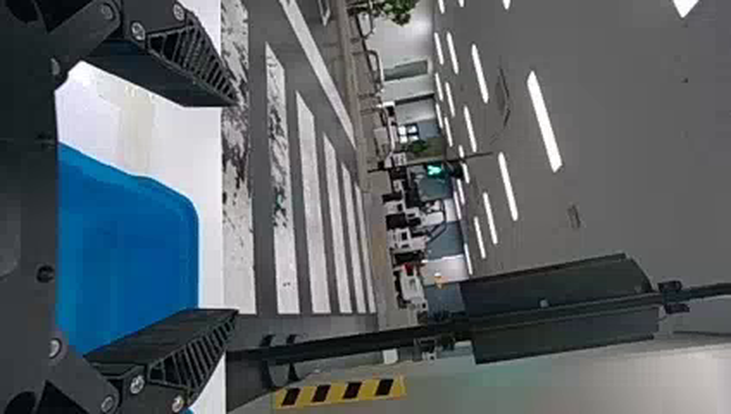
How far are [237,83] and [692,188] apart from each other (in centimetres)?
293.5

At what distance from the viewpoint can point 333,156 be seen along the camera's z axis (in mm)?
5234

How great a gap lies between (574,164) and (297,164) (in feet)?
8.929

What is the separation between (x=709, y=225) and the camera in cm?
212.0

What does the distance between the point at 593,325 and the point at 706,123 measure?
59.82 inches

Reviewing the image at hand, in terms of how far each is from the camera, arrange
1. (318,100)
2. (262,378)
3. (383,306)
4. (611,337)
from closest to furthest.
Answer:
(611,337) < (262,378) < (318,100) < (383,306)

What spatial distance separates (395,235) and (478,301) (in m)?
6.292

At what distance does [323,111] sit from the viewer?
16.643ft

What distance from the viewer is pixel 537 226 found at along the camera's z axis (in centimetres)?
483.2

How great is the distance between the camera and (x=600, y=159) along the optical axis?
10.535 ft

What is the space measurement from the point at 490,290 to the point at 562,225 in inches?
119.19

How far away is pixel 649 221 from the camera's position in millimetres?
2650

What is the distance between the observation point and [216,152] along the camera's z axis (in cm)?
60.9

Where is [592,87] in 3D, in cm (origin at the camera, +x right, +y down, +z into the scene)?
(191.9, -102.7, 321.6)

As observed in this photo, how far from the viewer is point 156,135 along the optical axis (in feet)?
1.539

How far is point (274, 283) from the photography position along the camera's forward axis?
2586 millimetres

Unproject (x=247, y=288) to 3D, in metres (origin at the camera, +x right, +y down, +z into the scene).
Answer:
(-0.722, 0.490, 2.189)

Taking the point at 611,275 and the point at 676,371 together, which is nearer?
the point at 611,275

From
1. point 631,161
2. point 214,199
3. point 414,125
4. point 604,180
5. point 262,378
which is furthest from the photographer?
point 414,125

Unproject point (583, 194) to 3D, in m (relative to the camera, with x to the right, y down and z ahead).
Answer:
(2.040, -0.110, 3.566)

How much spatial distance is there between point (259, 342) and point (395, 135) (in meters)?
6.142

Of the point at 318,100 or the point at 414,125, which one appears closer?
the point at 318,100
